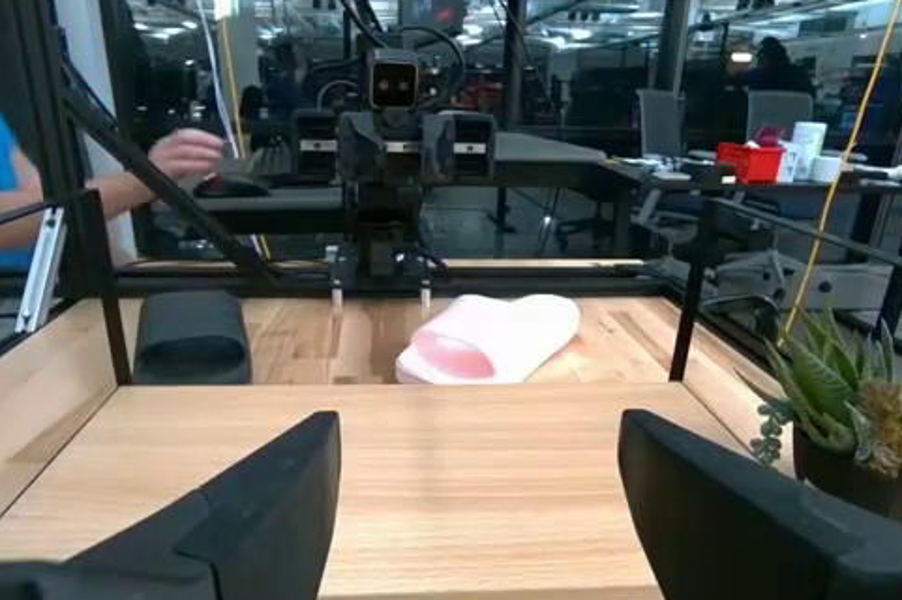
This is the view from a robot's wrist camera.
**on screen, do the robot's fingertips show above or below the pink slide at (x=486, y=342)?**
The robot's fingertips appear below the pink slide at (x=486, y=342) in the photo.

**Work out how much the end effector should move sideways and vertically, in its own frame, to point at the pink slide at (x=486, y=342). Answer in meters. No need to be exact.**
It's 0.04 m right and 0.13 m down in the gripper's frame.

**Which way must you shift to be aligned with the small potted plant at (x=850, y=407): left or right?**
Right, that's it.

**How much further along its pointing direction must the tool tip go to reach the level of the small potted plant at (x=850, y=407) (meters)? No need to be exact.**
0.20 m more.

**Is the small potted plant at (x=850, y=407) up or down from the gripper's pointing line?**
Go down.

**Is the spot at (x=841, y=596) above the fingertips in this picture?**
No.

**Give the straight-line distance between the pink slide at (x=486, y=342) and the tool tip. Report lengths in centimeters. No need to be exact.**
41 cm in a straight line.

